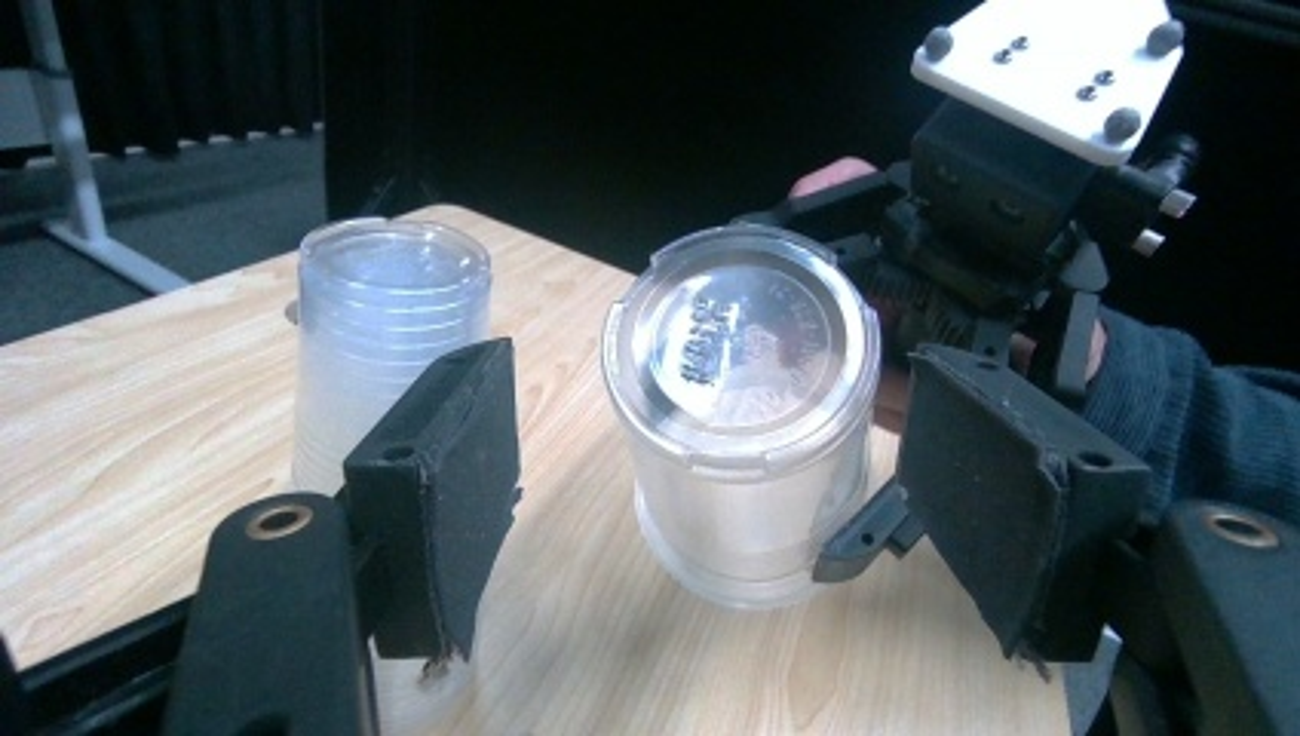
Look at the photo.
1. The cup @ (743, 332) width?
0.044 m.
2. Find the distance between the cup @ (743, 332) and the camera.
0.121 m.
